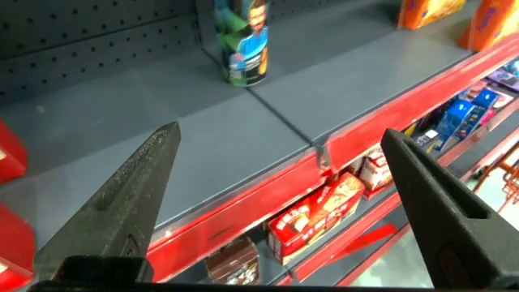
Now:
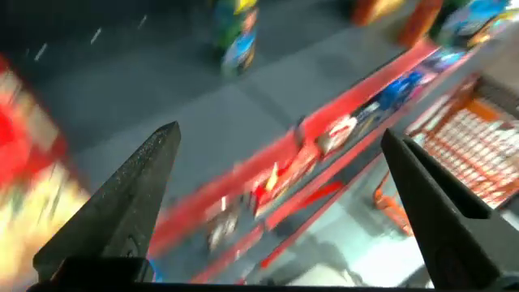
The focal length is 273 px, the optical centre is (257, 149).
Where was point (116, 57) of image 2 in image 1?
[117, 73]
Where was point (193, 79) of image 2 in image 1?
[192, 93]
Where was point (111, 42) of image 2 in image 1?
[110, 57]
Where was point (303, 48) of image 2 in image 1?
[332, 57]
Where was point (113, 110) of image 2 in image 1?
[93, 126]
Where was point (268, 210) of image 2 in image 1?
[300, 257]
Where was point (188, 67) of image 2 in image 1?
[190, 81]
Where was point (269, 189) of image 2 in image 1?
[298, 229]
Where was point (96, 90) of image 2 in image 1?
[84, 106]
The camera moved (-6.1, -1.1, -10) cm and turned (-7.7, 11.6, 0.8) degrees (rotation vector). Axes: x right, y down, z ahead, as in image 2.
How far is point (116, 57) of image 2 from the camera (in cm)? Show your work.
Match in image 1: (117, 73)
Lens distortion: small
Without the rotation = (117, 73) rotated by (7.7, -11.6, -0.8) degrees = (26, 20)
Shift in x = 26 - 116 = -90 px
Pixels from centre = 26 - 257 = -231 px
Depth = (focal length * move right - pixels from centre * move ahead) / shift = (273 * (-6.1) - (-231) * (-10)) / (-90) = (-1665.3 - 2310) / (-90) = -3975.3 / (-90) = 44.2 cm
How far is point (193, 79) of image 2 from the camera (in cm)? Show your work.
Match in image 1: (192, 93)
Lens distortion: small
Without the rotation = (192, 93) rotated by (7.7, -11.6, -0.8) degrees = (124, 49)
Shift in x = 124 - 193 = -69 px
Pixels from centre = 124 - 257 = -133 px
Depth = (focal length * move right - pixels from centre * move ahead) / shift = (273 * (-6.1) - (-133) * (-10)) / (-69) = (-1665.3 - 1330) / (-69) = -2995.3 / (-69) = 43.4 cm
